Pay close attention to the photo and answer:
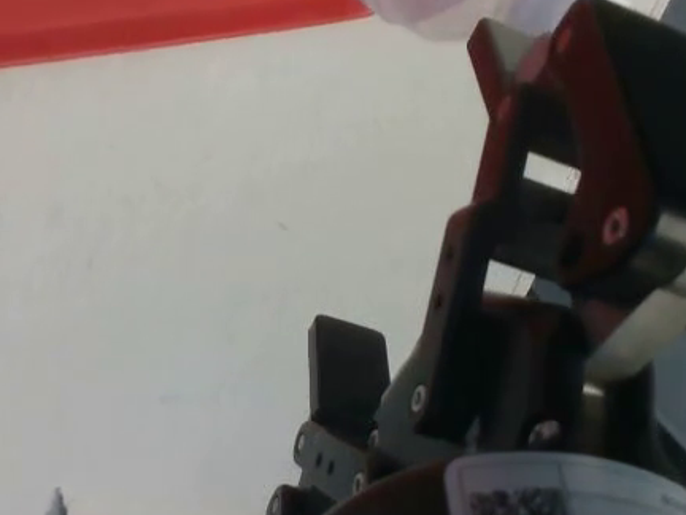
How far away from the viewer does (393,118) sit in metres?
0.615

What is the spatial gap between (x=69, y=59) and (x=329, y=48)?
158 mm

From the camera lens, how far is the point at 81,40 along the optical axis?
45.1cm

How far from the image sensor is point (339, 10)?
0.519 meters

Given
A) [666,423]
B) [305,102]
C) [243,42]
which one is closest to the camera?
[243,42]

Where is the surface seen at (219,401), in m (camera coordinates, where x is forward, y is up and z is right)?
(0.716, -0.108, -0.092)

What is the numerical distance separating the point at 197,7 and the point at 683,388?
1.281 meters

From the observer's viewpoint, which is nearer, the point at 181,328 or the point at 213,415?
the point at 181,328

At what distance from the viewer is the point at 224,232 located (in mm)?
602

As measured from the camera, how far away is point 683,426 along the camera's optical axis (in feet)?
5.154

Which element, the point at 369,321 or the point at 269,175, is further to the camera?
the point at 369,321

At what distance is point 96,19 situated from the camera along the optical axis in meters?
0.457

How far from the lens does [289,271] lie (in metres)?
0.660

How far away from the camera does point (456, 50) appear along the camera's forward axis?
0.606 m

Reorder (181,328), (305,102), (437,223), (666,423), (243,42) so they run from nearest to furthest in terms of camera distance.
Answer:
(243,42)
(305,102)
(181,328)
(437,223)
(666,423)

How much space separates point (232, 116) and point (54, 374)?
203mm

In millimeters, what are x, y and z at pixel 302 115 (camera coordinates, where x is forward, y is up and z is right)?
(572, 83, -24)

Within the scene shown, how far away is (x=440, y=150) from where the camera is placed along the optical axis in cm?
66.0

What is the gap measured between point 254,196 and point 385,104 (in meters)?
0.098

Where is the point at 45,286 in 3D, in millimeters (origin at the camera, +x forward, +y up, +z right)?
(552, -17, -172)

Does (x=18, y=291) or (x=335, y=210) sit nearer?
(x=18, y=291)

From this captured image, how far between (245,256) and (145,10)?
19.9 cm

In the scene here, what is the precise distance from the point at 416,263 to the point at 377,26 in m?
0.224
